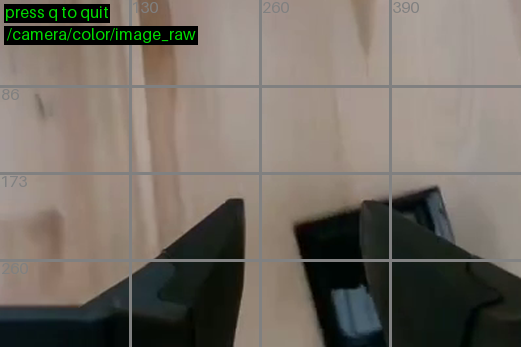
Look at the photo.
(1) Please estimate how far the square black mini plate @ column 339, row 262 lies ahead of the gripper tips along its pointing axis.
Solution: About 2.5 inches
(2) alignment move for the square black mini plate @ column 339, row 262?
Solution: Right by 0.8 inches; down by 2.2 inches
